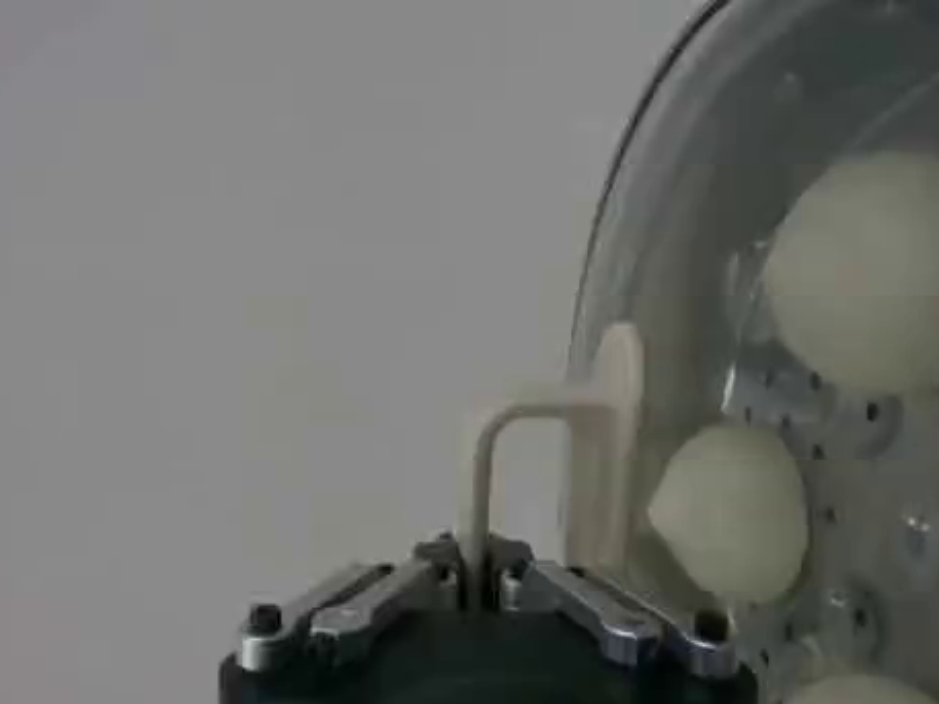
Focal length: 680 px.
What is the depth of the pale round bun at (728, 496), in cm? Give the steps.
Real span ~ 7.0 cm
Edges: (728, 425), (728, 598)
Span in pixels = 598 - 425 = 173 px
Depth = focal length * real span / span in pixels = 680 * 7.0 / 173 = 27.5 cm
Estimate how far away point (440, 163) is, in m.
0.49
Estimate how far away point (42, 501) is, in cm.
51.0
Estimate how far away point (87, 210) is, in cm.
47.3
